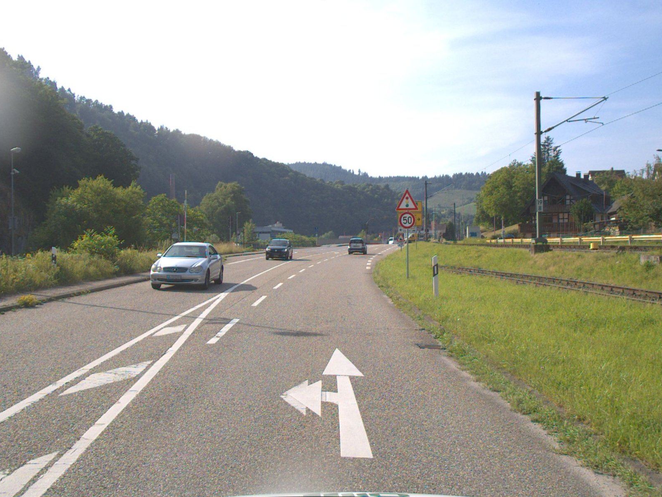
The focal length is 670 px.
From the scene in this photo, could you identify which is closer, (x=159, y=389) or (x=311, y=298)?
(x=159, y=389)

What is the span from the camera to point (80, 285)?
18278 mm

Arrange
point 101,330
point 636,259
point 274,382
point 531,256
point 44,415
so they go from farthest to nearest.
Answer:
point 531,256 → point 636,259 → point 101,330 → point 274,382 → point 44,415

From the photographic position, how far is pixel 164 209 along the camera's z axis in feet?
256

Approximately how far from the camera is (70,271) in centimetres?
2069

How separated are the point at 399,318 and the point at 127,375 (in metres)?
6.78

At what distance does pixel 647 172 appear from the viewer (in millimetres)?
54762

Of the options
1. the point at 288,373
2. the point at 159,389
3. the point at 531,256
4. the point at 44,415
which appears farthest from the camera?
the point at 531,256

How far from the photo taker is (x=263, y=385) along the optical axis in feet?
22.3

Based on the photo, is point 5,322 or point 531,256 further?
point 531,256

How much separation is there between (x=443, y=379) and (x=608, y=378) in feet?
5.62

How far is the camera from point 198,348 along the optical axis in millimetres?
8934

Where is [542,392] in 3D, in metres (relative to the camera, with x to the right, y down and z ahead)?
(2.00, 1.30, 6.36)

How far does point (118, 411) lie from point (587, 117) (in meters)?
32.9

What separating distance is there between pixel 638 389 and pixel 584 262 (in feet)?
67.0

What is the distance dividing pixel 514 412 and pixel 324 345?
12.2 feet

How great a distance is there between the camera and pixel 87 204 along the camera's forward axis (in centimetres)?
5676

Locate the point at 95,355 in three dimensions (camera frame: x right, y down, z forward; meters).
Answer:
(-2.89, 1.25, 8.14)

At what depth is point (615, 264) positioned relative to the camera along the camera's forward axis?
22.8m

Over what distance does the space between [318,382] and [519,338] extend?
3059mm

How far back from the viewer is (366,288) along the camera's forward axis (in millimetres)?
20884

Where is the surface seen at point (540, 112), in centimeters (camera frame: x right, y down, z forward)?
(1057, -654, 3392)

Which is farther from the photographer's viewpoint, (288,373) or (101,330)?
(101,330)
